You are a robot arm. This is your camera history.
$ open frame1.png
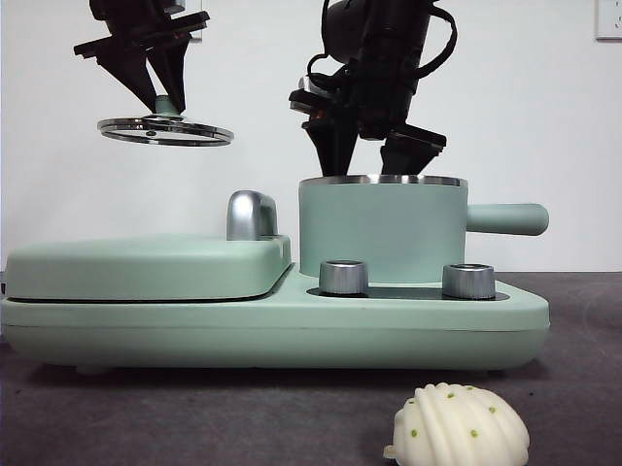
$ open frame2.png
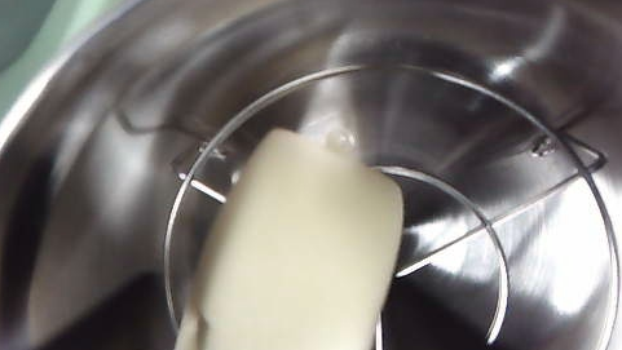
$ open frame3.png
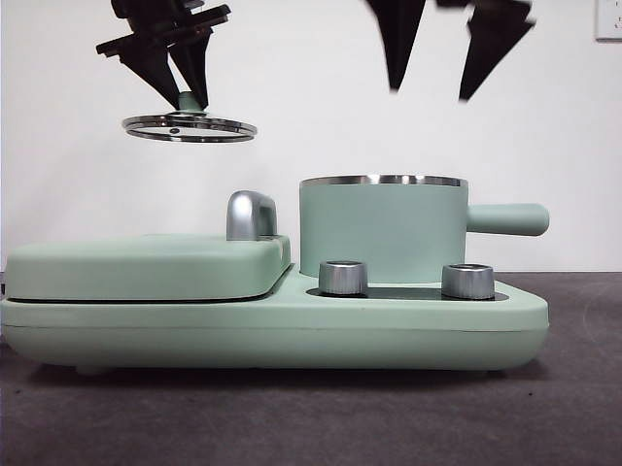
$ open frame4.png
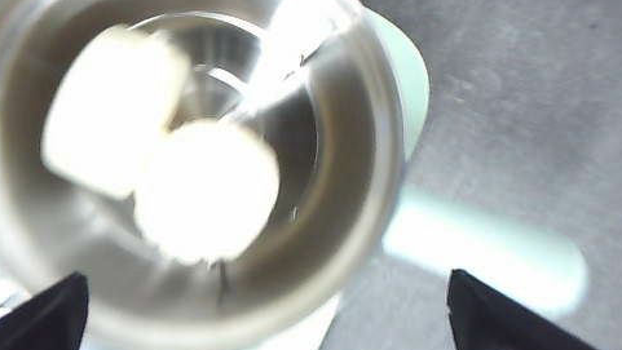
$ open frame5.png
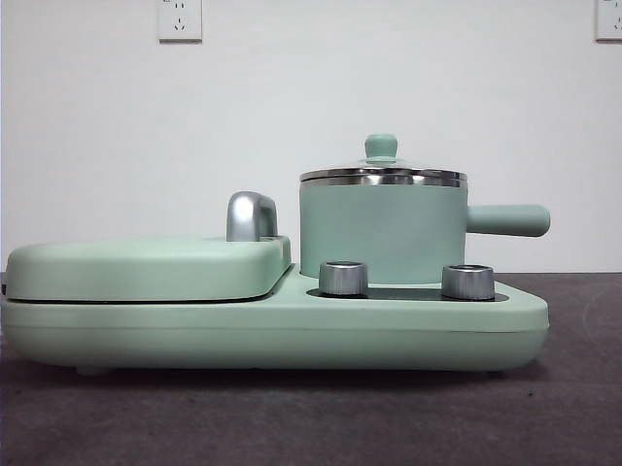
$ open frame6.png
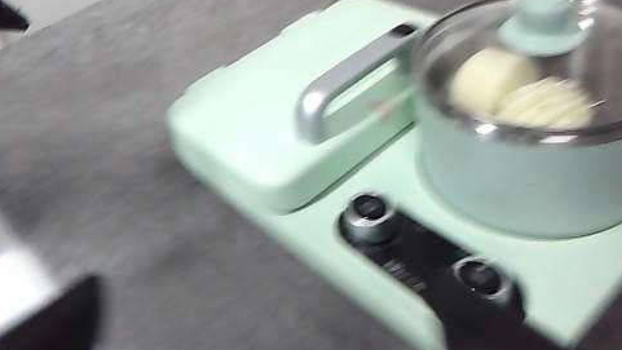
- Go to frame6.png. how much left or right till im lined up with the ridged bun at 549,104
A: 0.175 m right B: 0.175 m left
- A
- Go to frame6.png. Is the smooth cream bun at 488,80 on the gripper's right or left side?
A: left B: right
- B
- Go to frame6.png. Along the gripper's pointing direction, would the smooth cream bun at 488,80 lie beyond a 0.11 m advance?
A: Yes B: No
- A
